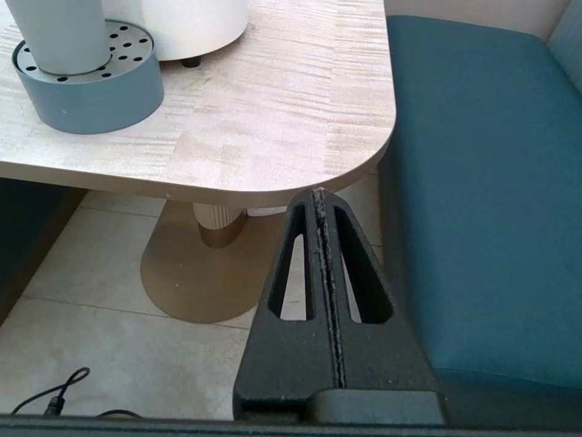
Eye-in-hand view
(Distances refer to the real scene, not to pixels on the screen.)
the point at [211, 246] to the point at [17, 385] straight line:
54.0 cm.
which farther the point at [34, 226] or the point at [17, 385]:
The point at [34, 226].
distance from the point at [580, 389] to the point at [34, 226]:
113.1 cm.
